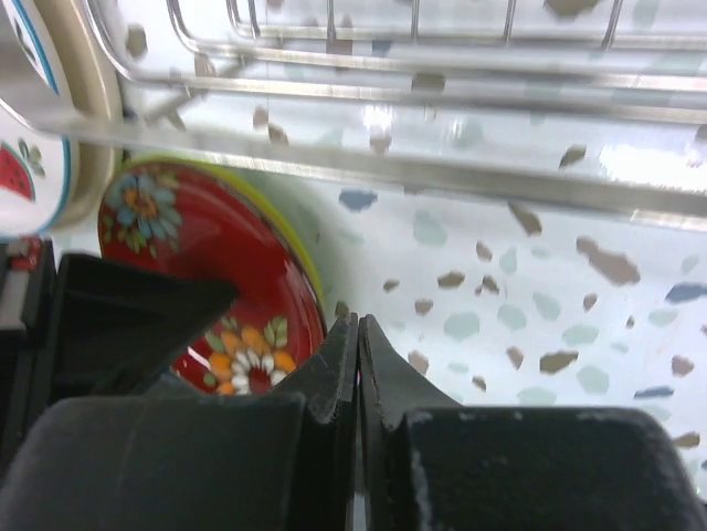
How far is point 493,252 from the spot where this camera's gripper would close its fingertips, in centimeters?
8.5

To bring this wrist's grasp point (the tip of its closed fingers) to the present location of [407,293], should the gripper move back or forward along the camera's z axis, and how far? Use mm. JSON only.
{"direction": "forward", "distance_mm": 80}

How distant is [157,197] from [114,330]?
2.95 inches

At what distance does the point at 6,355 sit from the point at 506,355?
216 millimetres

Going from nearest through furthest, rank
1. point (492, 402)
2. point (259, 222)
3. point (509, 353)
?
point (259, 222) → point (509, 353) → point (492, 402)

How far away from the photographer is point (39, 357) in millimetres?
151

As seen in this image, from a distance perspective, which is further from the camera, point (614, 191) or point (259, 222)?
point (259, 222)

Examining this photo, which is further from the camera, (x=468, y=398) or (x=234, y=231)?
(x=468, y=398)

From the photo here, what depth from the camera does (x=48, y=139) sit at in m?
0.239

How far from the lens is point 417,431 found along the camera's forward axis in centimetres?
3.3

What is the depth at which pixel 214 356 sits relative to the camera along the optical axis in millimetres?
273

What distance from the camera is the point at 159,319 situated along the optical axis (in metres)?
0.200

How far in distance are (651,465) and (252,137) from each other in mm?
214

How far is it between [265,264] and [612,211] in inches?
6.14

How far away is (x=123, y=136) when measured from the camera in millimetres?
230

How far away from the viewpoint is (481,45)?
6.34 inches

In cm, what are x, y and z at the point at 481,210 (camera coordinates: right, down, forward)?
(5.3, -2.7, 19.3)

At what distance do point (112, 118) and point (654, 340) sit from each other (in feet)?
0.935

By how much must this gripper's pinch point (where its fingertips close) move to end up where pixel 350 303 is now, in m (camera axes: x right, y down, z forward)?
(-0.005, 0.000, 0.096)

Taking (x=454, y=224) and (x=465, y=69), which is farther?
(x=454, y=224)

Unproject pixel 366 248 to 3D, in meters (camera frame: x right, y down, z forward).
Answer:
(0.002, -0.012, 0.224)

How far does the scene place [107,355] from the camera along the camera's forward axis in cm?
17.4

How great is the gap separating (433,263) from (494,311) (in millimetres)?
39

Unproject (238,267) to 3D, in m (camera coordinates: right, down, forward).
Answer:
(-0.065, -0.003, 0.229)

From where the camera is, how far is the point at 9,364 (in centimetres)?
15.1

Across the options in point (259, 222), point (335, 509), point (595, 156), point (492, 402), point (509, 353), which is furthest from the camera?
point (492, 402)

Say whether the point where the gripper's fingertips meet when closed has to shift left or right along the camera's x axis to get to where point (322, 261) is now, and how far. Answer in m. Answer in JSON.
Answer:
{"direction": "left", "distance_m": 0.021}
